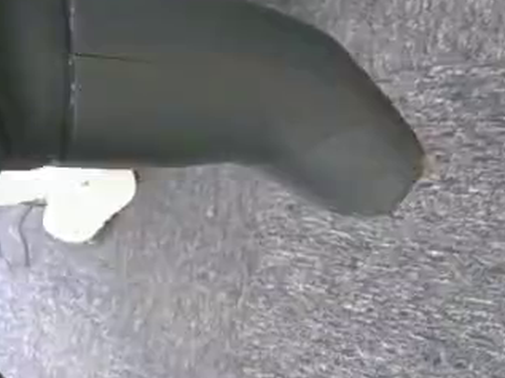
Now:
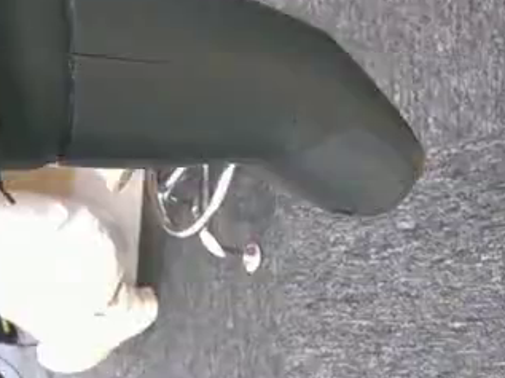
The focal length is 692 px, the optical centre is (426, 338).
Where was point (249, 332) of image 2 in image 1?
[228, 224]
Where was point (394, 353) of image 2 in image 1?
[368, 270]
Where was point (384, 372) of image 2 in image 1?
[356, 288]
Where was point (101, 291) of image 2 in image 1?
hidden
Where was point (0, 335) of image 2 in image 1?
out of view
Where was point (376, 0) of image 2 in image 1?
out of view
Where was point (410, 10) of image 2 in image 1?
out of view
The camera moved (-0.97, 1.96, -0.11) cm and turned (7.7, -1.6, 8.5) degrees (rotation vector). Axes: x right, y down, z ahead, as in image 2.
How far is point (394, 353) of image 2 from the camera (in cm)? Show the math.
In image 1: (368, 270)
Lens distortion: small
Corrected for the turn = (368, 270) rotated by (-7.7, 1.6, -8.5) degrees = (385, 371)
Parallax in y = 371 − 353 = 18 px
Pixels from centre = 371 − 338 = 33 px
Depth = (focal length × move down − pixels from centre × move ahead) ÷ parallax = (692 × 1.96 − 33 × (-0.11)) ÷ 18 = (1356.32 − (-3.63)) ÷ 18 = 1359.95 ÷ 18 = 75.6 cm
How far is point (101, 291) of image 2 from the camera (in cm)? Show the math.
In image 1: hidden, so can't triangulate
Depth by eye ≈ 103.5 cm
